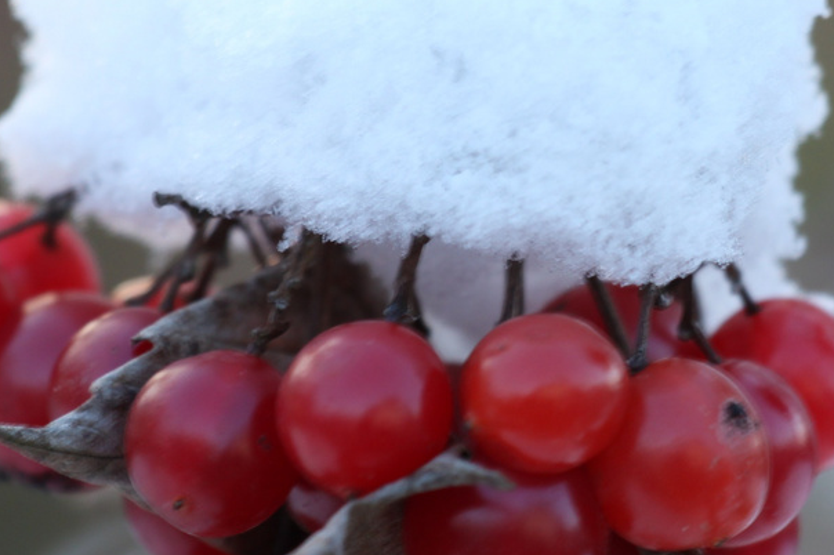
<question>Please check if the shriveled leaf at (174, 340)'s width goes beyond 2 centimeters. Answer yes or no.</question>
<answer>No.</answer>
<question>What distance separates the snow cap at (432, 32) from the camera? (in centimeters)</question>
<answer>10.0 centimeters.</answer>
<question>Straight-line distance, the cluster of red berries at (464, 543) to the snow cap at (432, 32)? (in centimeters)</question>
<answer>2.5 centimeters.</answer>
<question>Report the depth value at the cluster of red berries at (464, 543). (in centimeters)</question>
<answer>9.7 centimeters.</answer>
